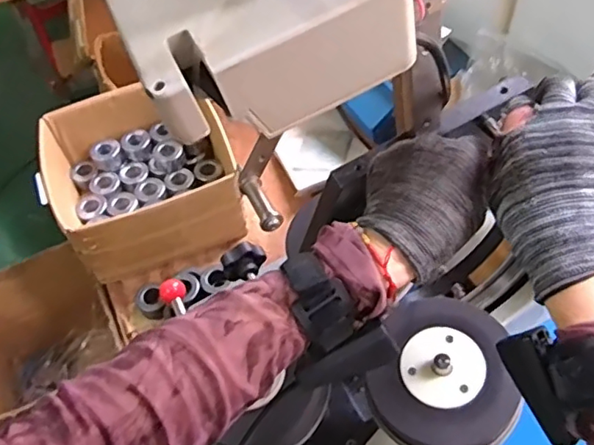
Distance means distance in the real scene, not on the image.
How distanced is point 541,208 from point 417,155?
0.085 metres

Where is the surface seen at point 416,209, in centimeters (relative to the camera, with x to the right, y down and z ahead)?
(7.7, -0.8, 36.7)

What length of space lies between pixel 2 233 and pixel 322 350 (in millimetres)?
2070

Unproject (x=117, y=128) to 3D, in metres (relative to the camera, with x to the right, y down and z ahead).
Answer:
(-0.378, -0.198, 1.199)

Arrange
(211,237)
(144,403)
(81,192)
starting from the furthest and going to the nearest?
(81,192) > (211,237) > (144,403)

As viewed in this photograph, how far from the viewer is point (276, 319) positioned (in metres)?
0.346

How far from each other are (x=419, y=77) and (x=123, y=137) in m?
0.928

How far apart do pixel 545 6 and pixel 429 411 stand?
72.6 cm

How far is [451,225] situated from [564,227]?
6.7cm

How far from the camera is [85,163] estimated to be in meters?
1.194

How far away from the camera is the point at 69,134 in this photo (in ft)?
3.801

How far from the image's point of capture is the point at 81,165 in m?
1.191

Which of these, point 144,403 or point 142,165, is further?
point 142,165

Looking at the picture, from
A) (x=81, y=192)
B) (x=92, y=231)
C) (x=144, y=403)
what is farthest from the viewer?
(x=81, y=192)

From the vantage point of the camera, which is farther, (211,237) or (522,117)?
(211,237)

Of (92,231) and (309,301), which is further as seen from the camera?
(92,231)

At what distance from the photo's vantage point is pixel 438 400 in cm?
48.4

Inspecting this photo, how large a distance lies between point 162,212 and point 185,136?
74.4cm

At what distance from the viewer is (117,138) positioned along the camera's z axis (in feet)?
3.933

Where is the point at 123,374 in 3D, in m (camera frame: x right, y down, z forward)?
(-0.100, 0.088, 0.329)

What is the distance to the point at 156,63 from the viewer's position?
25.5 centimetres

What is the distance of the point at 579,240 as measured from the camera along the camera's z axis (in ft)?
1.082

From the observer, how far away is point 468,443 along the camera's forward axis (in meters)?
0.469
